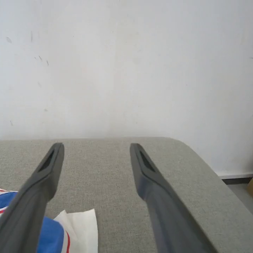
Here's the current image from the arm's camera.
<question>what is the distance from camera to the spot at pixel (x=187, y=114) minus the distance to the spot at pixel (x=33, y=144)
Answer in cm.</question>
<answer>23.2 cm</answer>
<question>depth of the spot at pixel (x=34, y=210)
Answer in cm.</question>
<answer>6.5 cm</answer>
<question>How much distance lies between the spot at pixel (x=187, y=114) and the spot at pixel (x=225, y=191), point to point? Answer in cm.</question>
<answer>31.4 cm</answer>
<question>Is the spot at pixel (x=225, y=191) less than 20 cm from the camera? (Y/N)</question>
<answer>N</answer>
